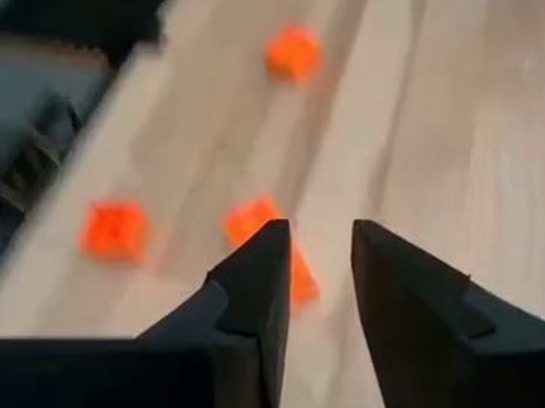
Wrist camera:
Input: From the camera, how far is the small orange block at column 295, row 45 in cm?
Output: roughly 37.7 centimeters
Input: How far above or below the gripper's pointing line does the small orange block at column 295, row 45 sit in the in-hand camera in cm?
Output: 0.3 centimeters up
